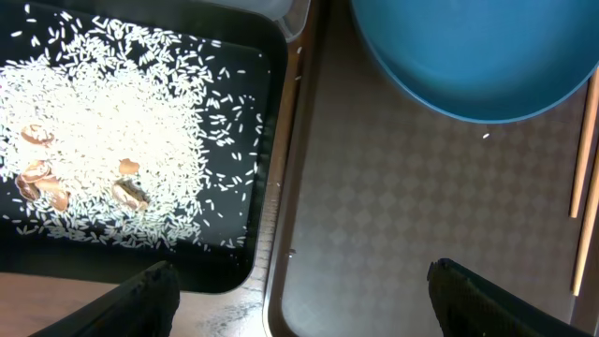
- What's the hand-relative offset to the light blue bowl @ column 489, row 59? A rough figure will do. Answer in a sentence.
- Reaching the light blue bowl @ column 489, row 59 means the fingers travel 16 cm to the right, 4 cm up and 20 cm forward.
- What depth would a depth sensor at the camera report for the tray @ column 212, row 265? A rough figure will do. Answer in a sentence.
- Seen from the camera, the tray @ column 212, row 265 lies at a depth of 24 cm.
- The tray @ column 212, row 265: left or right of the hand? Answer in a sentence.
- From the hand's current position, the tray @ column 212, row 265 is to the left.
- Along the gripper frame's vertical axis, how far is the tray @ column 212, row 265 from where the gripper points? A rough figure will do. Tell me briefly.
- You'd move 10 cm down.
